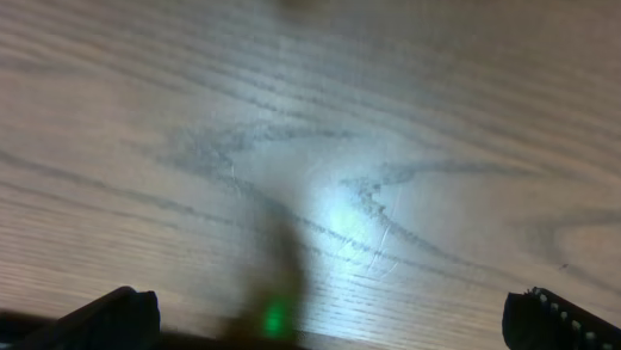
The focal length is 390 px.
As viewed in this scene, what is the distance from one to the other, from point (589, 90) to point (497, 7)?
0.064 metres

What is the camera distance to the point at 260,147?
21.2cm

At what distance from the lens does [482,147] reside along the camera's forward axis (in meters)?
0.201

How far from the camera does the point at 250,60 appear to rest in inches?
7.43

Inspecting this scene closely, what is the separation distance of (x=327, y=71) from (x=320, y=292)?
0.493 feet

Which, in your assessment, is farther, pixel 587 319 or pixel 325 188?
pixel 325 188

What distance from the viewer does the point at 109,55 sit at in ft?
0.635

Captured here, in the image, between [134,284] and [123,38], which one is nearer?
[123,38]

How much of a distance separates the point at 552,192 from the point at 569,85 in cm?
6.3

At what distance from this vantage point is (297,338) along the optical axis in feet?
0.952

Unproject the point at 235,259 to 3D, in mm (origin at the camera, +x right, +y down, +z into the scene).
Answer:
(-48, 55, 254)

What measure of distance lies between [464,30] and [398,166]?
2.98 inches

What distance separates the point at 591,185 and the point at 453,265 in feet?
0.301

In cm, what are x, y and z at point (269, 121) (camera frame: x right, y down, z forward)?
(-2.1, -2.8, 20.4)

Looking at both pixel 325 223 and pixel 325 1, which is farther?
pixel 325 223

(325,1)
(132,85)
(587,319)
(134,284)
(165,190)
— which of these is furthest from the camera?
(134,284)

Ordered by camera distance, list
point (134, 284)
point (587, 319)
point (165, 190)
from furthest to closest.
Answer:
point (134, 284) → point (165, 190) → point (587, 319)

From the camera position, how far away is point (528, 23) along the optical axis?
0.169 metres

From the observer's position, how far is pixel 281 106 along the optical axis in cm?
19.9

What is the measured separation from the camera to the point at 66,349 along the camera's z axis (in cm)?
7.2

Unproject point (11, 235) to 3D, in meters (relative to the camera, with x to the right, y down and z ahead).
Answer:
(-0.193, 0.039, 0.260)

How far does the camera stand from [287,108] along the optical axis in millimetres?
199

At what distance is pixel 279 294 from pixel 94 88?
6.58 inches
